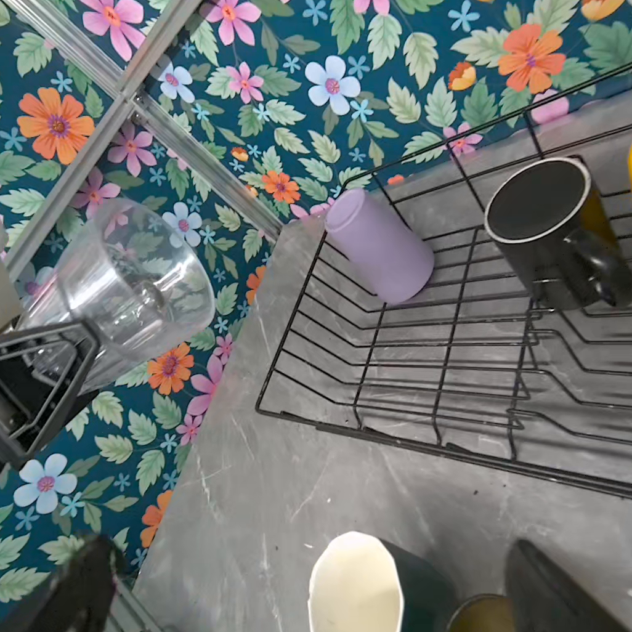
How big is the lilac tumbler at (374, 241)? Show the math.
True size ≈ 14.4 cm
Opposite edges: (335, 201), (420, 289)
Size in the image = sqrt((420 - 335)^2 + (289 - 201)^2) = 122 px
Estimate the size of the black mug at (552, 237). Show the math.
True size ≈ 12.1 cm
Opposite edges: (523, 167), (582, 306)
Size in the image = sqrt((582 - 523)^2 + (306 - 167)^2) = 151 px
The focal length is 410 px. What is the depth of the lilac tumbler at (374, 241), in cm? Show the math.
Distance from the camera = focal length * true size / size in the image = 410 * 14.4 / 122 = 48.4 cm
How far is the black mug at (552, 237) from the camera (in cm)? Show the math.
Distance from the camera = focal length * true size / size in the image = 410 * 12.1 / 151 = 32.9 cm
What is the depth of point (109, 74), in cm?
75.9
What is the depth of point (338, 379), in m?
0.58
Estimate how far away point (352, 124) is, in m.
0.68
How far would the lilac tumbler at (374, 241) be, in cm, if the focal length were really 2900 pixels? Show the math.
Distance from the camera = focal length * true size / size in the image = 2900 * 14.4 / 122 = 342.3 cm
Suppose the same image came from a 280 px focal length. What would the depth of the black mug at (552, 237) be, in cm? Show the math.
Distance from the camera = focal length * true size / size in the image = 280 * 12.1 / 151 = 22.4 cm
